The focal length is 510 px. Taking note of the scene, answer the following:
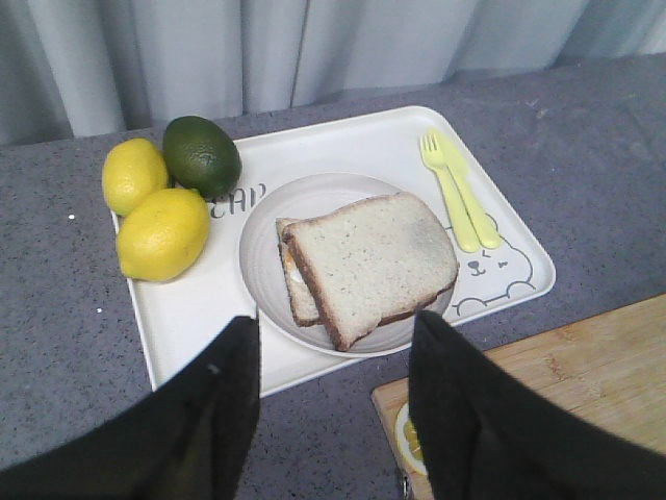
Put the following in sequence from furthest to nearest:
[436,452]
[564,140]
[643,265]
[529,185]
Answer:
[564,140], [529,185], [643,265], [436,452]

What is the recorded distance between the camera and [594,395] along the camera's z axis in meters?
0.424

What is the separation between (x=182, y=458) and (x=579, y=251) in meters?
0.539

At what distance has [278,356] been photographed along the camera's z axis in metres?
0.416

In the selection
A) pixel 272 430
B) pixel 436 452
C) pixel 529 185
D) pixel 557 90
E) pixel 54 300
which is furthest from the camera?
pixel 557 90

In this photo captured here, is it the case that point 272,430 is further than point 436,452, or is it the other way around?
point 272,430

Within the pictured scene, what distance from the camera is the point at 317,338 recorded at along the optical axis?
0.421 metres

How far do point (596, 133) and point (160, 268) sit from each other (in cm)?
55.3

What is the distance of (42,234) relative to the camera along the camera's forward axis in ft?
1.494

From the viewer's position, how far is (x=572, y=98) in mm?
691

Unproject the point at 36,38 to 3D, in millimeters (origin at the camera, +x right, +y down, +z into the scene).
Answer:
(-265, -168, 458)

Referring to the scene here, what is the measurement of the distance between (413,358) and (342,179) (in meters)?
0.432

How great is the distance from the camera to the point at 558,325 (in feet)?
1.563

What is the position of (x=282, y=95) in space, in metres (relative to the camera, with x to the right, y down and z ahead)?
(-0.059, -0.150, 0.582)

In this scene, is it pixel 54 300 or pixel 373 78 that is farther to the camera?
pixel 373 78

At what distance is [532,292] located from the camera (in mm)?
488

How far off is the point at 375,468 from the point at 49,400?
0.243 meters

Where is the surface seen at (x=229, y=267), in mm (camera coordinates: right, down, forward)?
(-94, 36, 461)

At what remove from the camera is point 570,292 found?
0.501 metres

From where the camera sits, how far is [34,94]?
0.509 m

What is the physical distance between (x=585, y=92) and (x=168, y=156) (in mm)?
561

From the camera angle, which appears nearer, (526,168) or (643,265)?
(643,265)

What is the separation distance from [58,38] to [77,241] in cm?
17.3
